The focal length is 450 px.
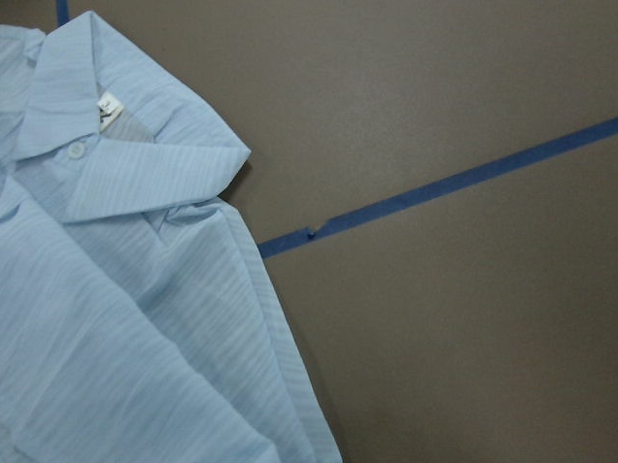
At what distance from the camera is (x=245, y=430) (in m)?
0.21

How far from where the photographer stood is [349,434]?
0.21m

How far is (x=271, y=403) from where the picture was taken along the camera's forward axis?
0.22 m

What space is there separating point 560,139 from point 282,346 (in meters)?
0.20

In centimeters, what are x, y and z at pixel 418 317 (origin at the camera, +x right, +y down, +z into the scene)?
(5.6, 4.4, 23.0)

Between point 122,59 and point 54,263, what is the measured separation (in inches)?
6.45

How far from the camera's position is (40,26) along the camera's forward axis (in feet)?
1.21

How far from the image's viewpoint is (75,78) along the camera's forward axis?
1.088 feet

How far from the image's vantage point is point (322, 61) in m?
0.31

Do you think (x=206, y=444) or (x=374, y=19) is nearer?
(x=206, y=444)

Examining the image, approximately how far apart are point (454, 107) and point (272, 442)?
21.9 centimetres

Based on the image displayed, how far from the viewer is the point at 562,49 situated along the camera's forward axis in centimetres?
28.9

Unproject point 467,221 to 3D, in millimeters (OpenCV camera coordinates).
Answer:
(88, -5, 248)

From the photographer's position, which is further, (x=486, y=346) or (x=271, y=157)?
(x=271, y=157)

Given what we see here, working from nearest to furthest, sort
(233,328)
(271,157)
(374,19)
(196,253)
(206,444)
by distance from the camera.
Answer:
(206,444) < (233,328) < (196,253) < (271,157) < (374,19)

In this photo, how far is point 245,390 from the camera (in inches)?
8.70

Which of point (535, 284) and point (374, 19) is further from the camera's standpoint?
point (374, 19)

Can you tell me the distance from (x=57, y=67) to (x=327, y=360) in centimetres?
29.6

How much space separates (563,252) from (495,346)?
2.48 inches

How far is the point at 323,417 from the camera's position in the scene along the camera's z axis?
21.3cm

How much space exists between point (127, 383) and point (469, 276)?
185 millimetres

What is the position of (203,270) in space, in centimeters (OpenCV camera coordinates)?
(-5.9, 2.2, 25.1)

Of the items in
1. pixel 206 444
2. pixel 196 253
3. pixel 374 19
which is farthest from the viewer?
pixel 374 19
